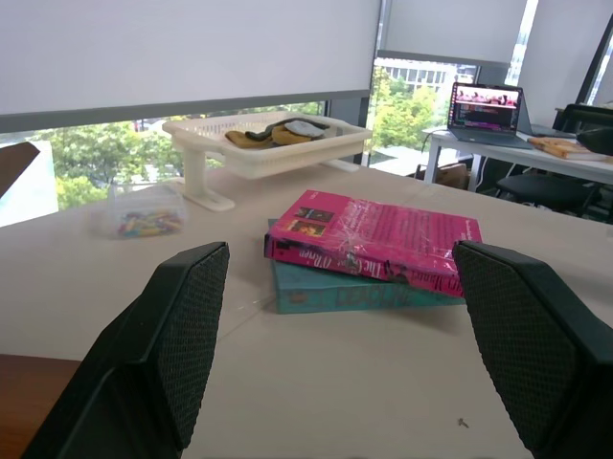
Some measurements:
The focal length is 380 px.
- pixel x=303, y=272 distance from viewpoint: 39.0 centimeters.
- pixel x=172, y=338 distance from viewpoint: 6.5 centimeters.
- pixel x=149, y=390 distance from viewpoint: 6.0 centimeters.
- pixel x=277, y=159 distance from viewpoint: 58.8 centimeters.
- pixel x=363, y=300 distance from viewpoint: 38.7 centimeters.
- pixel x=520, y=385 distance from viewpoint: 7.3 centimeters.
